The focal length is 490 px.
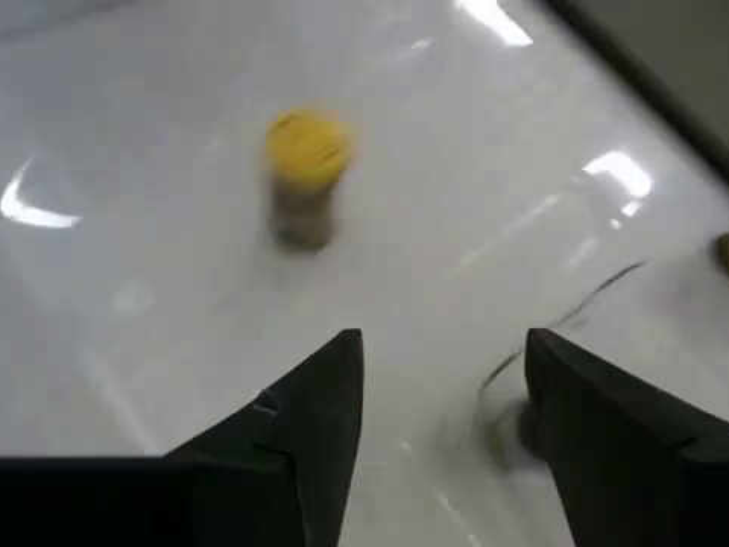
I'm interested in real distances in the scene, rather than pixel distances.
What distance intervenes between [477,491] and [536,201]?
0.25m

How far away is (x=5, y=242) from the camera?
350mm

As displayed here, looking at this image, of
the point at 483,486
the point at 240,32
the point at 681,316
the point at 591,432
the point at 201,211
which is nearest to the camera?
the point at 591,432

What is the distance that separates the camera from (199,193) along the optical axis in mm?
384

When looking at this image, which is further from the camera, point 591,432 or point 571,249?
point 571,249

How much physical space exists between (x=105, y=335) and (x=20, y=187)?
0.13 meters

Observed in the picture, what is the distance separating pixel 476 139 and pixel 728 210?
27.1 centimetres

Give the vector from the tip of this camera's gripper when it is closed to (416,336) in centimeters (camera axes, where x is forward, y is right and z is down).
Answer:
(25.8, 1.9, 2.8)

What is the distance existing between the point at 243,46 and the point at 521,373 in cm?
36.2

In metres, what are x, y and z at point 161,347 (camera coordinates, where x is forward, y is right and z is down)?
(0.339, -0.133, 0.049)

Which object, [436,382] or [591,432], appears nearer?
[591,432]

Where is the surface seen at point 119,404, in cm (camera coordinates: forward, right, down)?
(32.2, -15.2, 8.2)

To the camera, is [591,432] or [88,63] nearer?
[591,432]

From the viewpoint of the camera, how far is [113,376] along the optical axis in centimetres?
32.7

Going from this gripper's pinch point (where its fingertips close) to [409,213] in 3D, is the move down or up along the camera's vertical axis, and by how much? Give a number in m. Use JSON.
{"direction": "up", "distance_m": 0.067}

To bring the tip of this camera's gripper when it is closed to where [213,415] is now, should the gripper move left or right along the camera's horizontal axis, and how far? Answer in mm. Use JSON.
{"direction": "left", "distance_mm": 117}

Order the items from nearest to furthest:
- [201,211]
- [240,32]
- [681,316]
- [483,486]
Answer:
[483,486] → [201,211] → [681,316] → [240,32]

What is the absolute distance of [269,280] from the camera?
36.7 cm

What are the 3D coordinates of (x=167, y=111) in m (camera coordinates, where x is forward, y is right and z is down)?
(0.406, -0.155, -0.129)

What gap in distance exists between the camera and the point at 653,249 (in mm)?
431

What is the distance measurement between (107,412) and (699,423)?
1.098 ft

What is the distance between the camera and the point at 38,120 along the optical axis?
38.7cm

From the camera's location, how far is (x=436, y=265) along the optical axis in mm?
391

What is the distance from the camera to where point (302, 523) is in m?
0.06

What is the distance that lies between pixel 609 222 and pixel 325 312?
27.2cm

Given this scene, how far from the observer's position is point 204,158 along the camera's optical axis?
395mm

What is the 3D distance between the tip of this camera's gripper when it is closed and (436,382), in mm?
257
